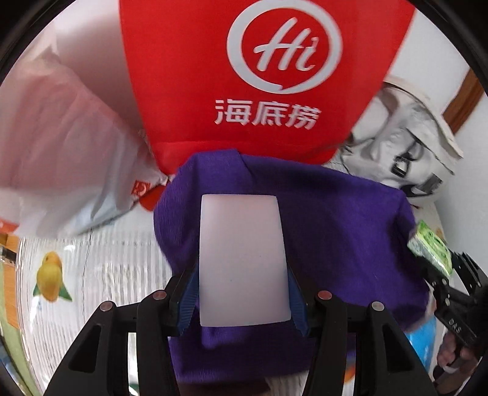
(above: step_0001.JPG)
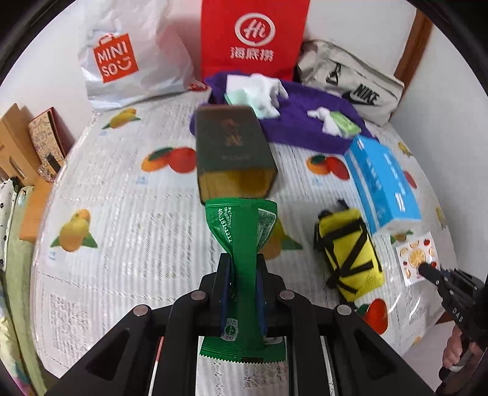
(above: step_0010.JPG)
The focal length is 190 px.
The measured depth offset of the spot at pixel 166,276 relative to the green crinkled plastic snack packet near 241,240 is 6 centimetres.
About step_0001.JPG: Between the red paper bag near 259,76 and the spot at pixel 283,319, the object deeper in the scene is the red paper bag near 259,76.
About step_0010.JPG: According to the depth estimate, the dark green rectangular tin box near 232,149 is 18 centimetres from the camera.
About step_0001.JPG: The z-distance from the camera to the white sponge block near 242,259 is 10 centimetres.
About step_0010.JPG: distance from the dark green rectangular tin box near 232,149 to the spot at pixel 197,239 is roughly 10 centimetres
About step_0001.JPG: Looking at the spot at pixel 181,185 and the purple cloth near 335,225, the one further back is the purple cloth near 335,225.
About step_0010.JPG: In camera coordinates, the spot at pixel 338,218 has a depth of 19 centimetres.
